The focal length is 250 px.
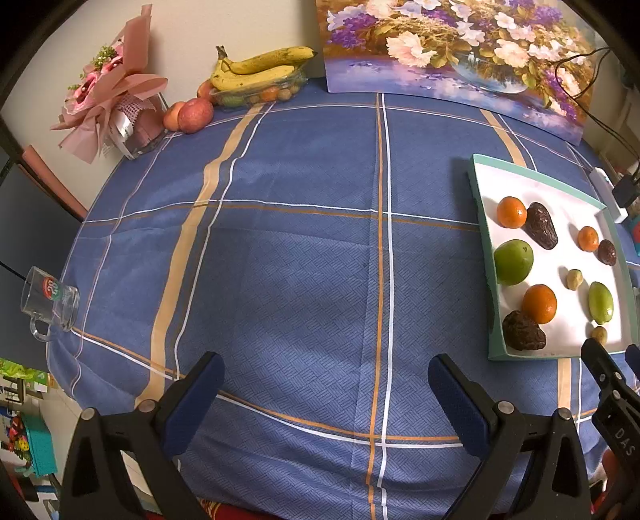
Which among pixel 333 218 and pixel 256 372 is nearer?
pixel 256 372

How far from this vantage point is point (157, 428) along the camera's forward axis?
51 mm

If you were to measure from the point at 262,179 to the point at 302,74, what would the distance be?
0.923 ft

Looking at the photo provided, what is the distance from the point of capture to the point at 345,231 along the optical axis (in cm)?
23.6

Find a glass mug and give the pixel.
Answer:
(50, 304)

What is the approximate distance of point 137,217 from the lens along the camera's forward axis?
0.299 meters

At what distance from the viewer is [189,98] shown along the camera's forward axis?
42.2cm

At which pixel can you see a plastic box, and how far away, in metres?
[251, 98], 0.365 metres

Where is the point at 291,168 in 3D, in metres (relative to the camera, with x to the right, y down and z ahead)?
(-0.040, -0.139, 0.280)

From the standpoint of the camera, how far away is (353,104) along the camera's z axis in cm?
32.8

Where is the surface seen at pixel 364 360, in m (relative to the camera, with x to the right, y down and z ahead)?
(0.033, 0.064, 0.188)

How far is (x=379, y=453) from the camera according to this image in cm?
15.4

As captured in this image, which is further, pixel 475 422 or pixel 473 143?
pixel 473 143

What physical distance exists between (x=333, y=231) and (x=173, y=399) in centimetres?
20.4

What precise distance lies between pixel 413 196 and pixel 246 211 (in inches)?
7.38

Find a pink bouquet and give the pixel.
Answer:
(108, 92)

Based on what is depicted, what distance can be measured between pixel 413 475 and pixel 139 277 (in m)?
0.366

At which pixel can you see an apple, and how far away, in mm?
(195, 115), 338 mm

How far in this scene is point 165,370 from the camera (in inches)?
8.01

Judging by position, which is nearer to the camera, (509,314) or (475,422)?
(475,422)

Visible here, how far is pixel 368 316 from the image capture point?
202 mm
